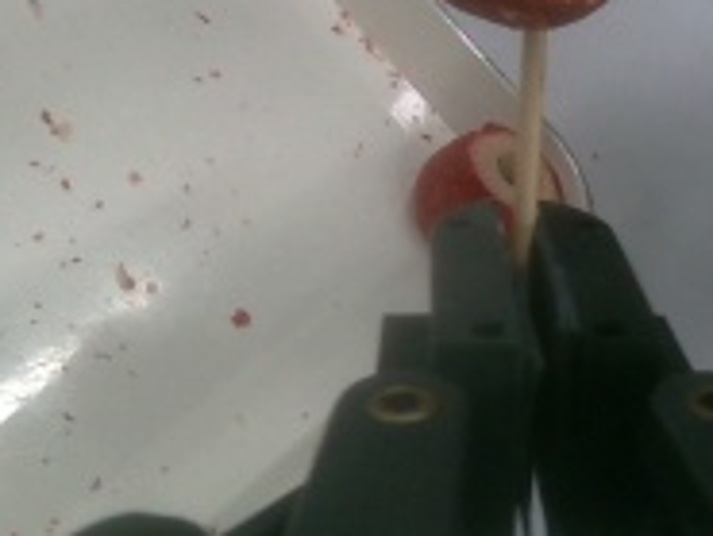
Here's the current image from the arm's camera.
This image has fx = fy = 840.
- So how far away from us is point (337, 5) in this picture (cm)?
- 20.6 cm
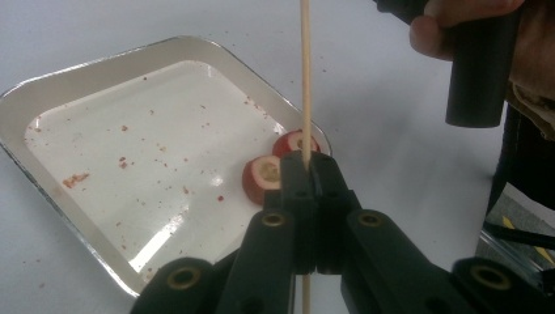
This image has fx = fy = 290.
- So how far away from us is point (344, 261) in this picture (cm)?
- 7.3 cm
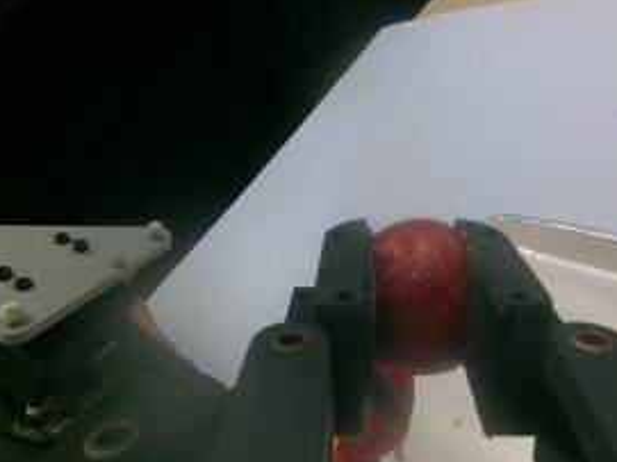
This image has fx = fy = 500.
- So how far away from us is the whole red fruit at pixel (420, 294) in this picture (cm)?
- 8.7 cm
